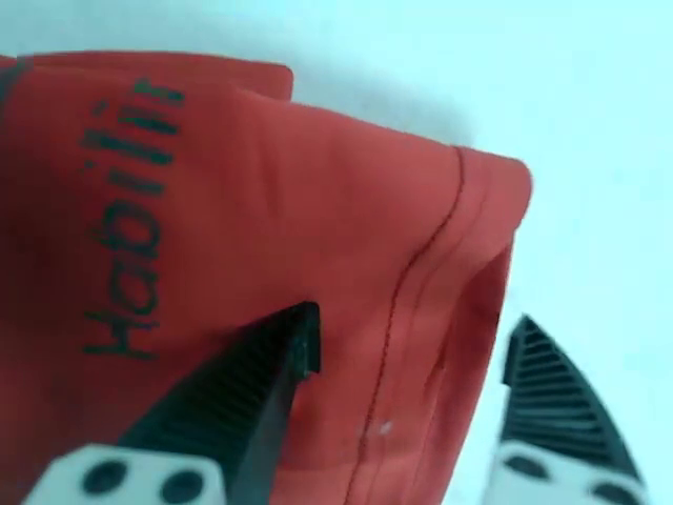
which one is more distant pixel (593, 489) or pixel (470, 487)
Pixel (470, 487)

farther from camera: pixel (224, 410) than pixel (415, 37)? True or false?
False

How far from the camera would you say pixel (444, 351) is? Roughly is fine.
136 millimetres

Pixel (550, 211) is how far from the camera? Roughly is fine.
130 millimetres

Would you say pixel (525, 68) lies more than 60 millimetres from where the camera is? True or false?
True

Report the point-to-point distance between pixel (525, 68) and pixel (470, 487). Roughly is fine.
133 millimetres

